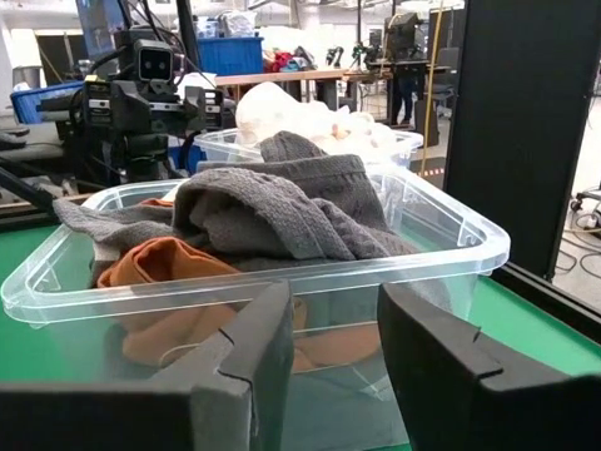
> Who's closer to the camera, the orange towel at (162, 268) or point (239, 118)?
The orange towel at (162, 268) is closer.
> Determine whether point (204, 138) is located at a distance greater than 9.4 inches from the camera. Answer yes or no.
Yes.
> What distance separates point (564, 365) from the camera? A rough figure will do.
That's 0.34 meters.
